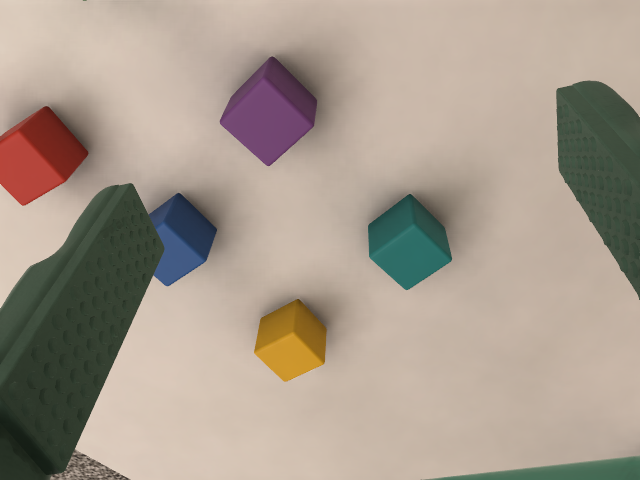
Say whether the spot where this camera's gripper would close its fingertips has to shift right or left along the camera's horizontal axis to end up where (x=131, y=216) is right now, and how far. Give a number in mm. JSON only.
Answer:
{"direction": "left", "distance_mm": 52}

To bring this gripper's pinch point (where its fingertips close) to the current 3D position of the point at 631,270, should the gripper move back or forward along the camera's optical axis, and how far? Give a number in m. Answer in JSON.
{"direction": "back", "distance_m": 0.044}

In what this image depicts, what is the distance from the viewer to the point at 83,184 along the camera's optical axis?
344mm

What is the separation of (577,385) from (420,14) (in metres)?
0.293

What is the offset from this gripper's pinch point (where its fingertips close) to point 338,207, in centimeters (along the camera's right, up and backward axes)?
(0.6, 0.4, -19.9)

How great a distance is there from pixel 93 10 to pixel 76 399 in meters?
0.237

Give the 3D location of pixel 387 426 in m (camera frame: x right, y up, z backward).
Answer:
(0.054, -0.148, -0.458)

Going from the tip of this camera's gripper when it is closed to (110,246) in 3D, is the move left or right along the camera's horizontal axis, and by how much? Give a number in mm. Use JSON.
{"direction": "left", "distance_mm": 53}

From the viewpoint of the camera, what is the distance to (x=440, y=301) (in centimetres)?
38.2

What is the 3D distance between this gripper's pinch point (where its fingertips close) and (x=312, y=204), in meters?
0.199

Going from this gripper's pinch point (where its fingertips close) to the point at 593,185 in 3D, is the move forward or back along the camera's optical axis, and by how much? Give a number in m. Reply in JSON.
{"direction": "back", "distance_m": 0.030}

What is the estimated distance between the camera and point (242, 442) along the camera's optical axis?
47.9 cm

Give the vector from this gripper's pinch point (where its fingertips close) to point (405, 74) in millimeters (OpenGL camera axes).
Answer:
(39, 69, -152)

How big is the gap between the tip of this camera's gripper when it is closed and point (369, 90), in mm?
171

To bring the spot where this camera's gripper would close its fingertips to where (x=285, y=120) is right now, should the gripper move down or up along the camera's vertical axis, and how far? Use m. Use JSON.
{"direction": "up", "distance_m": 0.042}

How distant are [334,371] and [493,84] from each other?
0.232m

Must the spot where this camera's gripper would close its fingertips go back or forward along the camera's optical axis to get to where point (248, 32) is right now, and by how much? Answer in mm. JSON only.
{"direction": "forward", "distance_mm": 143}

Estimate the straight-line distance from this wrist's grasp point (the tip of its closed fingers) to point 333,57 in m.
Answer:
0.167

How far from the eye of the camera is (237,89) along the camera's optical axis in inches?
12.04

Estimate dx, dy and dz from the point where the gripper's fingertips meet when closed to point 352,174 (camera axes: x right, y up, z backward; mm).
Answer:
(14, 22, -186)
